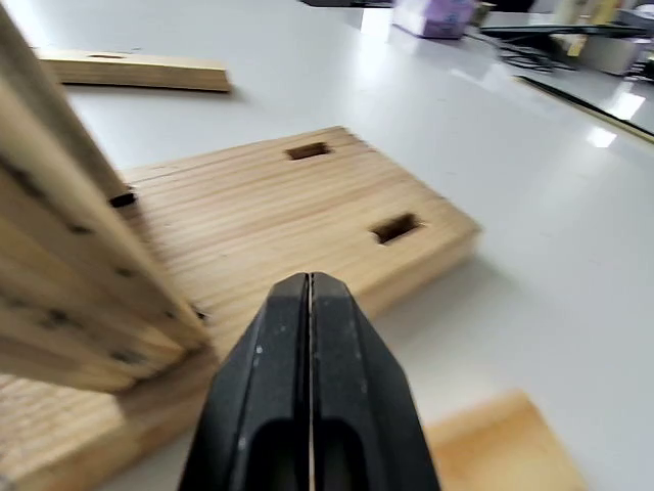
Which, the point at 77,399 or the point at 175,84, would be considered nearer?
the point at 77,399

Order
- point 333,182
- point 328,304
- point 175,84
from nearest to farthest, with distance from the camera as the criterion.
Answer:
point 328,304
point 333,182
point 175,84

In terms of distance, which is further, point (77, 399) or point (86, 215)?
point (77, 399)

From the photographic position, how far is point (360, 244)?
152mm

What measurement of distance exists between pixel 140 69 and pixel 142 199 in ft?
0.671

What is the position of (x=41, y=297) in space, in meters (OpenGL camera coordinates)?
(-0.056, -0.007, -0.063)

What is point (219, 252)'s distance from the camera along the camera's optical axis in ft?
0.453

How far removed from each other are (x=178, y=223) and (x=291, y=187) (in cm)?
6.3

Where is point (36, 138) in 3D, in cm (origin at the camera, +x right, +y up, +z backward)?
(-4.8, 2.1, -5.3)

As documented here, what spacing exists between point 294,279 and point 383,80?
0.385 meters

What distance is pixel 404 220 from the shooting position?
0.177 metres

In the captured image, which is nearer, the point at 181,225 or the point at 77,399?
the point at 77,399

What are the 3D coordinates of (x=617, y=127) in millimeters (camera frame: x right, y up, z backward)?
(392, 177, -400)

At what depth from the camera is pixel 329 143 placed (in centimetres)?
21.2

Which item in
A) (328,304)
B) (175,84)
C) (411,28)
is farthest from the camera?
(411,28)

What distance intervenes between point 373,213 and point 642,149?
41.3cm

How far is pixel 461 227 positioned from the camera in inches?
6.79

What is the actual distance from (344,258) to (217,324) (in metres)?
0.063

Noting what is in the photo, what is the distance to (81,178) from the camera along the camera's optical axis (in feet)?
0.210

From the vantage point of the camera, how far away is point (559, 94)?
0.448 m

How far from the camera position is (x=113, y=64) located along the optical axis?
278 millimetres

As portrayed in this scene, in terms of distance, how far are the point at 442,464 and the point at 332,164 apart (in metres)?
0.162

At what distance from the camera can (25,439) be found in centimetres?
9.0
